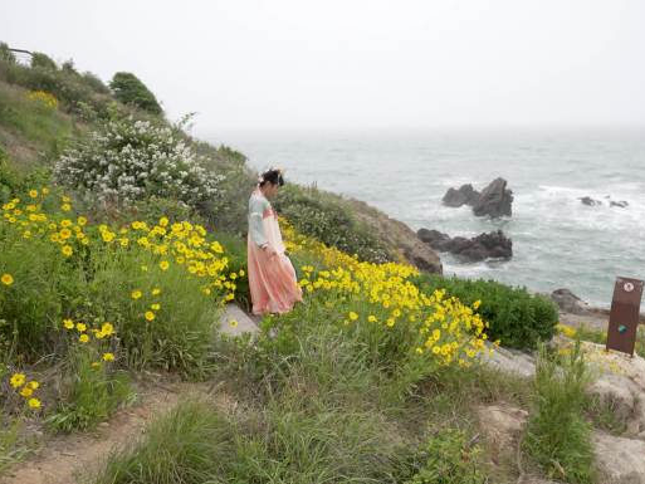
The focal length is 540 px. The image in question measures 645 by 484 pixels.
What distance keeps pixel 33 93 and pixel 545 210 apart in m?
39.8

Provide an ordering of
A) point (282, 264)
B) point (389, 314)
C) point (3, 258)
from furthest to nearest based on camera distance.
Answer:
1. point (282, 264)
2. point (389, 314)
3. point (3, 258)

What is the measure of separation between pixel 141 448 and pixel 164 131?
9.34 m

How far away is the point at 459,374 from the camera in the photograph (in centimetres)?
483

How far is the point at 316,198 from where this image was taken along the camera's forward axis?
16.2 meters

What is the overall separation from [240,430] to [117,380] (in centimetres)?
94

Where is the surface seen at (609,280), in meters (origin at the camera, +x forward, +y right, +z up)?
(27.46, 14.83, -2.02)

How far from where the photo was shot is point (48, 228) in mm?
4567

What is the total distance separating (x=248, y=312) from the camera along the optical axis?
7.24m

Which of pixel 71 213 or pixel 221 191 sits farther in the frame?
pixel 221 191

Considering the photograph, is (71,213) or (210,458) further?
(71,213)

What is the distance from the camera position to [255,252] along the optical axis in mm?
6568

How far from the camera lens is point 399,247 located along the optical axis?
64.5 feet

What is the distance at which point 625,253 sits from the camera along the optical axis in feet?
105

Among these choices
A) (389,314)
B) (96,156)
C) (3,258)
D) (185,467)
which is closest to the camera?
(185,467)

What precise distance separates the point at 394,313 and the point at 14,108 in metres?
15.0

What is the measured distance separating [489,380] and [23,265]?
13.1 ft

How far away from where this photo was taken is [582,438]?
14.0 feet

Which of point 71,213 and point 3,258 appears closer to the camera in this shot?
point 3,258

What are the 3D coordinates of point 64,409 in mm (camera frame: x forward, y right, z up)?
(3436, -1594, -1036)

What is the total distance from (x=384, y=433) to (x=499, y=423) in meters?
1.32

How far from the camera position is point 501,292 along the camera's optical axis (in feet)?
31.1

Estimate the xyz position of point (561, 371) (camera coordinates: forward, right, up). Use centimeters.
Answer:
(491, 220, -119)
